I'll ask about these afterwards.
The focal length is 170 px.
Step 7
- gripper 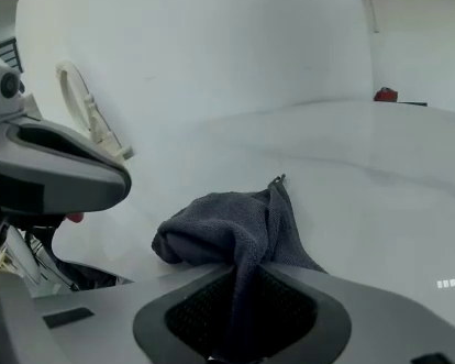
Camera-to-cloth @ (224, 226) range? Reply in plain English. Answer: The image puts the cloth @ (224, 226) at a depth of 0.110 metres.
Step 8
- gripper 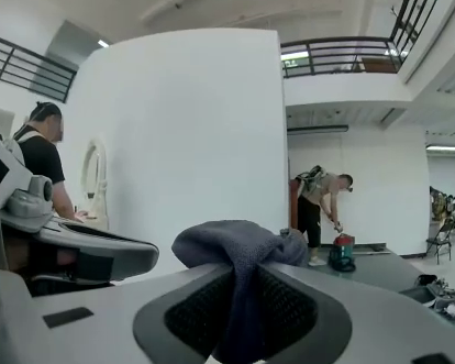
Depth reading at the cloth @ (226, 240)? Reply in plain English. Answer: Looking through the camera, the cloth @ (226, 240) is about 0.111 metres away.
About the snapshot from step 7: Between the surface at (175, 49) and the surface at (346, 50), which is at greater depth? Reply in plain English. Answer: Ranking the surface at (175, 49) and the surface at (346, 50) by depth, the farther comes out as the surface at (175, 49).
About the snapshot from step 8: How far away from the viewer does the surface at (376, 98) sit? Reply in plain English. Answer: In camera coordinates, the surface at (376, 98) has a depth of 1.597 metres.
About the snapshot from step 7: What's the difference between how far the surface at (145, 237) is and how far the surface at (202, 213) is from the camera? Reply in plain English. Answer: The distance from the camera to the surface at (145, 237) exceeds that to the surface at (202, 213) by 0.087 metres.
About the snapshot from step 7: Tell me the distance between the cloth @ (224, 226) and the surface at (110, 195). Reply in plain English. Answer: distance from the cloth @ (224, 226) to the surface at (110, 195) is roughly 0.073 metres
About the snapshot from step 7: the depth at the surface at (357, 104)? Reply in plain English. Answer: The z-distance from the camera to the surface at (357, 104) is 0.322 metres.
